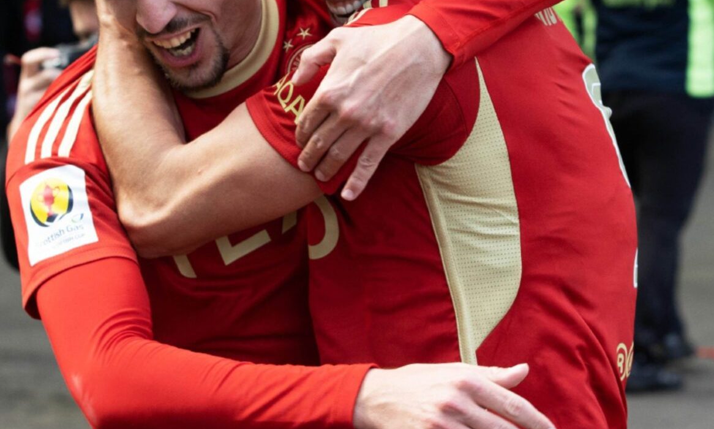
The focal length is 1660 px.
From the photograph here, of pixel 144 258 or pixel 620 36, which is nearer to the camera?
pixel 144 258

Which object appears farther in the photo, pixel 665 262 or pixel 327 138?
pixel 665 262

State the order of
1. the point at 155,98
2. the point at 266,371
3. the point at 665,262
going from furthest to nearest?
the point at 665,262 → the point at 155,98 → the point at 266,371

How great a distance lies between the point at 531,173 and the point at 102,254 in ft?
1.85

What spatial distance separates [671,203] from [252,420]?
4726mm

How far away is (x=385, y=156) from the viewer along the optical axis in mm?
2135

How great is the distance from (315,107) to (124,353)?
378 millimetres

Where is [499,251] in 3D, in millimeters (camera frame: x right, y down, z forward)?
(184, 48, 2131)

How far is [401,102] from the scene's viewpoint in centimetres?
202

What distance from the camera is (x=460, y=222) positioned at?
83.5 inches

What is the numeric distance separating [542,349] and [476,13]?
0.44 m

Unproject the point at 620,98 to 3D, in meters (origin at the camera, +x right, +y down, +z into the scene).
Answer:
(1.03, -0.45, 6.45)

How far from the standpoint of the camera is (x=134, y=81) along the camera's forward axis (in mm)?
2364

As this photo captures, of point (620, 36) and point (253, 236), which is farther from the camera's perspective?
point (620, 36)

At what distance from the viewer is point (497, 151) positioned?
213 cm

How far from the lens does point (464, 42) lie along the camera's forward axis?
6.89ft

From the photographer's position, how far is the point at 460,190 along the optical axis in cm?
212

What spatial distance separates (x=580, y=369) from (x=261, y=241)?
0.49 meters

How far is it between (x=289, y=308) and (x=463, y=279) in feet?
1.22

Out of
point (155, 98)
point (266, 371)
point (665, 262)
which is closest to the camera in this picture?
point (266, 371)

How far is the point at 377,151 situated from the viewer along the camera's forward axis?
2.05m

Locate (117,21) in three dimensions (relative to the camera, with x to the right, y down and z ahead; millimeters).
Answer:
(-342, -277, 2391)

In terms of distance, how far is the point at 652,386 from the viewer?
6.42m
